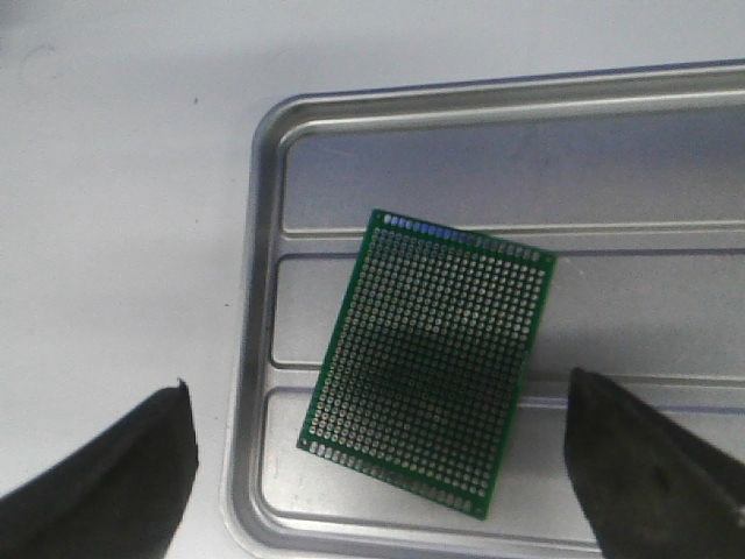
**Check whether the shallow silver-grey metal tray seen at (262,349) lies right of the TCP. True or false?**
false

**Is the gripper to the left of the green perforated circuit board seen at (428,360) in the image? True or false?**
true

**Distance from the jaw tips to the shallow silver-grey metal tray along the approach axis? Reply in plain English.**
Roughly 7.1 centimetres.

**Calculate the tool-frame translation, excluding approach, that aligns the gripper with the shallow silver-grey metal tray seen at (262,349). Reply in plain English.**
The gripper should go 3.9 centimetres to the left and 2.2 centimetres down.

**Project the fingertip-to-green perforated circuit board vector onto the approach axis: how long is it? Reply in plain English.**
Approximately 5.9 centimetres.

